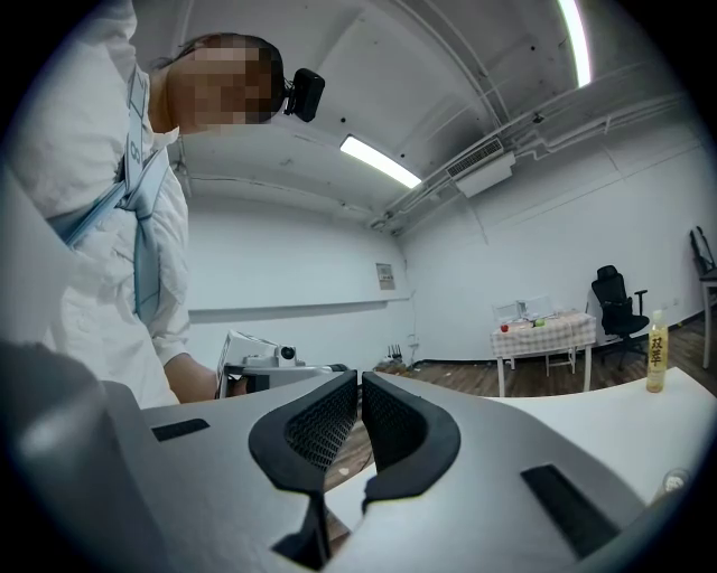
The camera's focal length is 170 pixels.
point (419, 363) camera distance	10.7ft
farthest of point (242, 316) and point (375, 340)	point (375, 340)
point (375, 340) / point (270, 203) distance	9.3ft
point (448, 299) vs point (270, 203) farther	point (448, 299)
